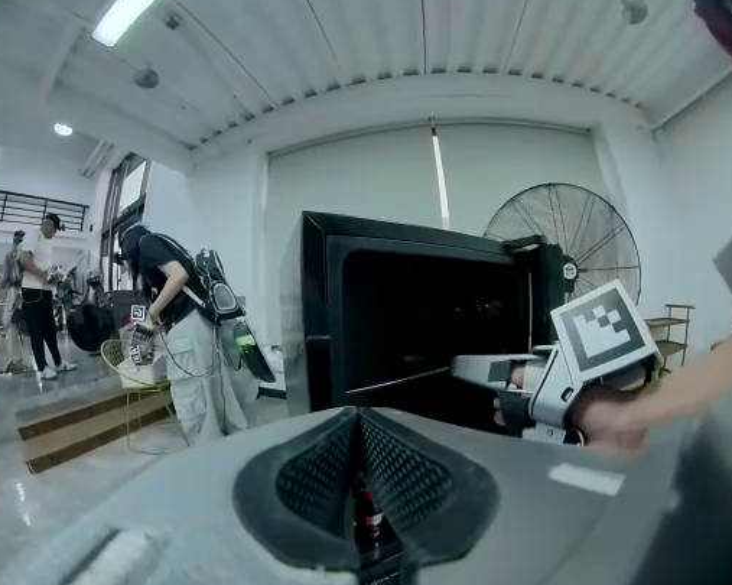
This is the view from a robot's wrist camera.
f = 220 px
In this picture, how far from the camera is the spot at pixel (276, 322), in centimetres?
207.9 cm
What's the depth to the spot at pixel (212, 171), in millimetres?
2038 mm
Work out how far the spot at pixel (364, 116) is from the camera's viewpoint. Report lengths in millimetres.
1733 mm
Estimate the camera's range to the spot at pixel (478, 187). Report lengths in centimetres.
171.6 cm
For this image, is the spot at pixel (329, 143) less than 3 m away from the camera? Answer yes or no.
yes
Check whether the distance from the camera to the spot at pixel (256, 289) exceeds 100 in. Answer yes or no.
no
